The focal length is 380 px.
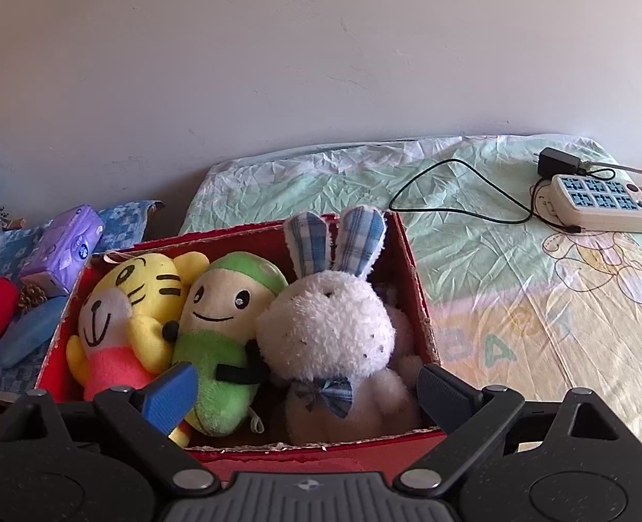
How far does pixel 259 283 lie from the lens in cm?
26.6

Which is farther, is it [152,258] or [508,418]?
[152,258]

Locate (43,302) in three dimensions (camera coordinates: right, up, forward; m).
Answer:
(-0.409, -0.059, 0.467)

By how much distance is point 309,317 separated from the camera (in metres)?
0.21

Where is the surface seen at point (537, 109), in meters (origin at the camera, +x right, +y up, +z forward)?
(0.402, 0.283, 0.601)

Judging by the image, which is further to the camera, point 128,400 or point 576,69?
point 576,69

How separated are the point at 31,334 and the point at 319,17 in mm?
633

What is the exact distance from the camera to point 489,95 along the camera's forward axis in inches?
23.44

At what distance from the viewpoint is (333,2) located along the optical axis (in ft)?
1.65

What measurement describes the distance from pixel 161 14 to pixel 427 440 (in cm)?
66.9

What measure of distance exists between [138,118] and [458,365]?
2.151 feet

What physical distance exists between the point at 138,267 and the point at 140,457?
254mm

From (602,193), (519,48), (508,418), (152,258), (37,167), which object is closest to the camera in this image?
(508,418)

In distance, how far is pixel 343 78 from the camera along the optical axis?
0.59 metres

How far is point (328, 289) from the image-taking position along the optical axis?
0.23 metres

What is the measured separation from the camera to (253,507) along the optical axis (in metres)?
0.05

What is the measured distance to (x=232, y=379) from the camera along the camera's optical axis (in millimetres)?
227

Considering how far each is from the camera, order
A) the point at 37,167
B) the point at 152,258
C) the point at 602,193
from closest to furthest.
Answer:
the point at 152,258, the point at 602,193, the point at 37,167

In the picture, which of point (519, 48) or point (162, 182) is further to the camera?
point (162, 182)

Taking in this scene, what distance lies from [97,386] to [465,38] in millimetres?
674

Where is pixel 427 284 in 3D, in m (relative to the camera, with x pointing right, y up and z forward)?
(0.119, -0.026, 0.425)

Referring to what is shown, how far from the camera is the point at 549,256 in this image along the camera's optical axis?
1.406 ft

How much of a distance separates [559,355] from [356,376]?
0.25 metres
